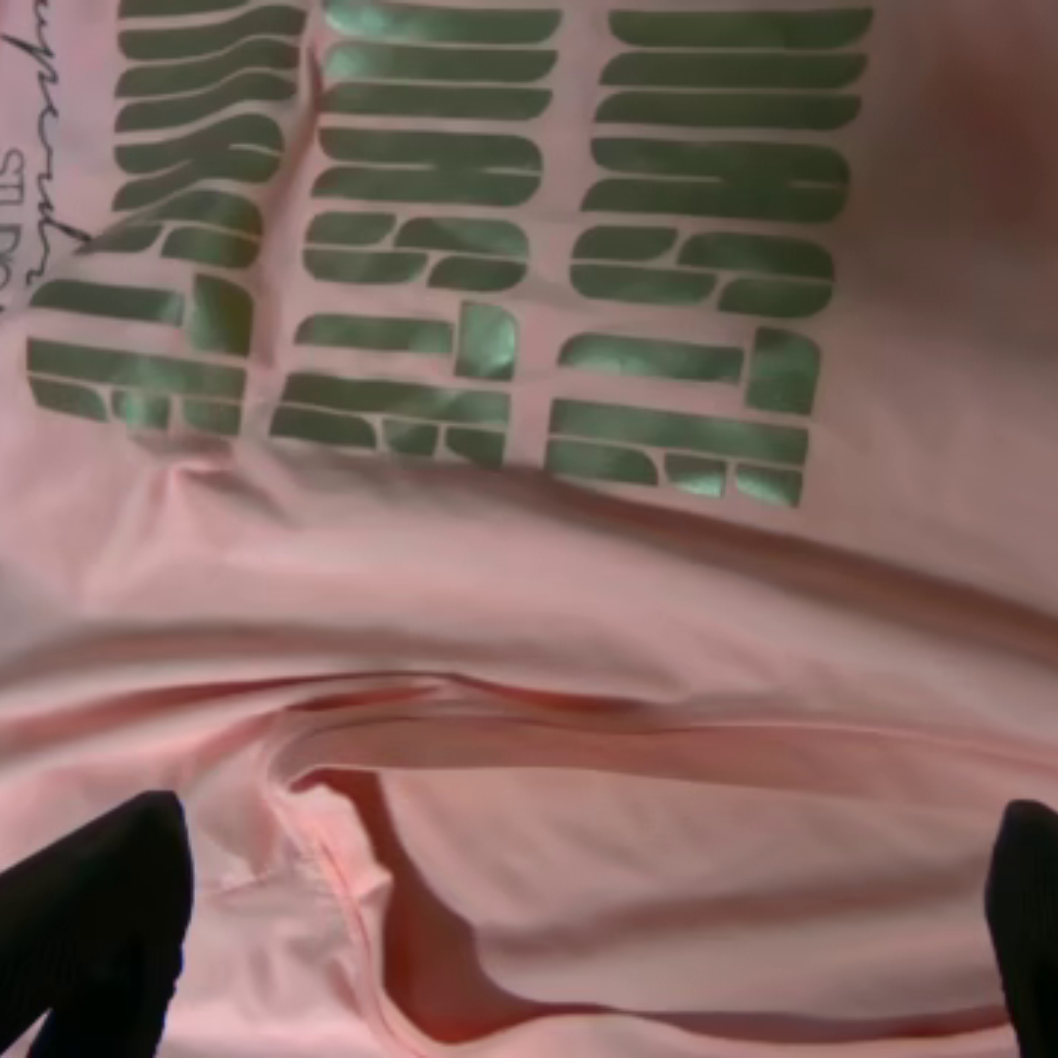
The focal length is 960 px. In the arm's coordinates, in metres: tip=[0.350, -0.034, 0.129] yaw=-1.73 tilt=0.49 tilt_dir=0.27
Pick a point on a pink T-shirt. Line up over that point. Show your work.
Pink T-shirt: at (671, 456)
Going straight down, the gripper lands at: (714, 677)
Error right in the picture ~ -0.011 m
Error up in the picture ~ 0.053 m
Picture right, in the arm's axes = (cos(yaw), sin(yaw)) = (cos(-1.73), sin(-1.73)) = (-0.159, -0.987)
Picture up, in the arm's axes = (-sin(yaw), cos(yaw)) = (0.987, -0.159)
Move = error right * picture right + error up * picture up = -0.011 * (-0.159, -0.987) + 0.053 * (0.987, -0.159) = (0.054, 0.002) m
New position = tip + move = (0.350, -0.034) + (0.054, 0.002) = (0.404, -0.032) m
Distance to move = sqrt(0.054**2 + 0.002**2) = 0.054 m
Lined up before the move (within 0.02 m)? 0.054 >= 0.02, so no
